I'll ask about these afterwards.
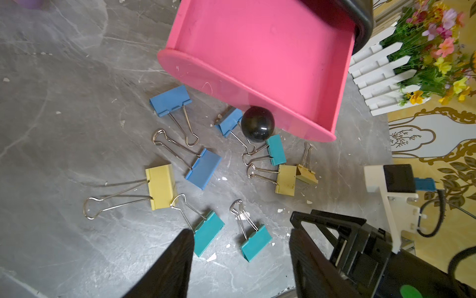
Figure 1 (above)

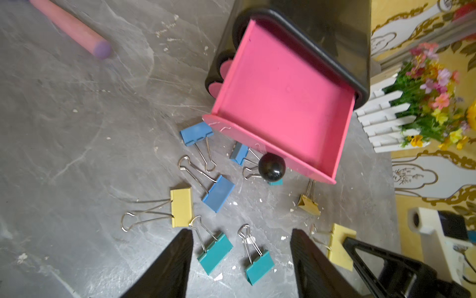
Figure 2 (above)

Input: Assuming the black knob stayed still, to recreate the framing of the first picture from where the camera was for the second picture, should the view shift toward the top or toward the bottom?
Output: Toward the bottom.
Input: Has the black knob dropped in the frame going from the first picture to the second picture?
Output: Yes.
